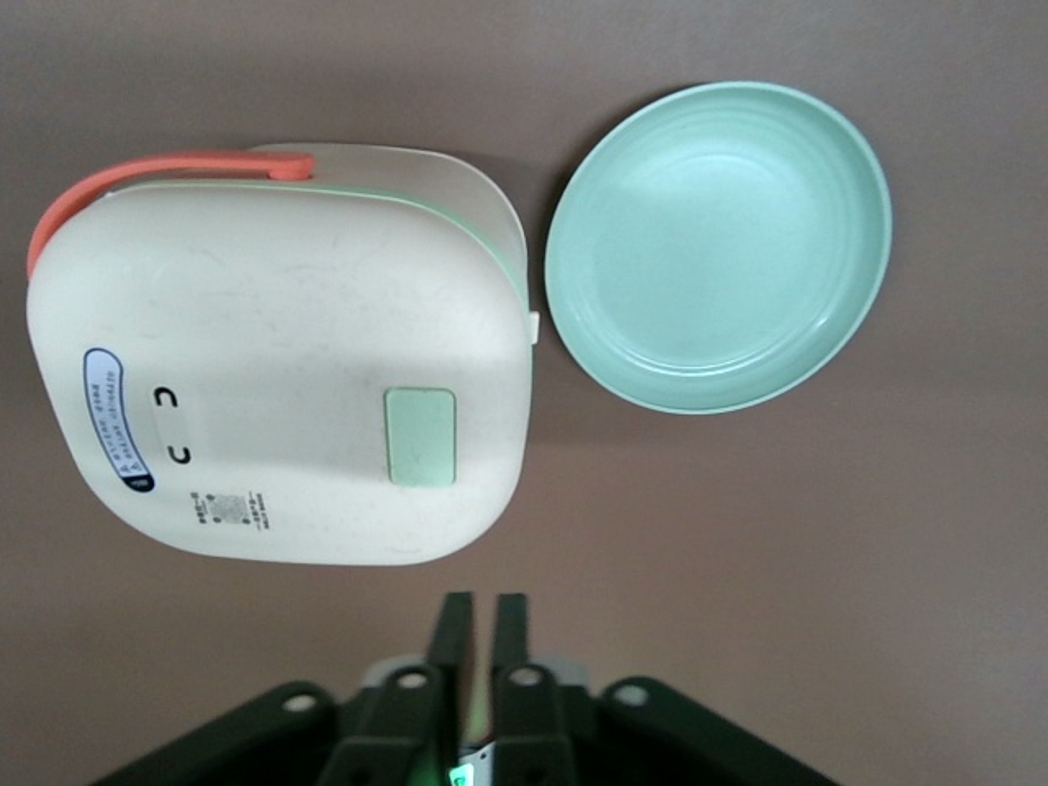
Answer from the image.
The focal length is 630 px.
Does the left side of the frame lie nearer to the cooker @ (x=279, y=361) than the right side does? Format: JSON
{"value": "yes"}

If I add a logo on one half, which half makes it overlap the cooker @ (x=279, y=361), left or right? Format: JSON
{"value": "left"}

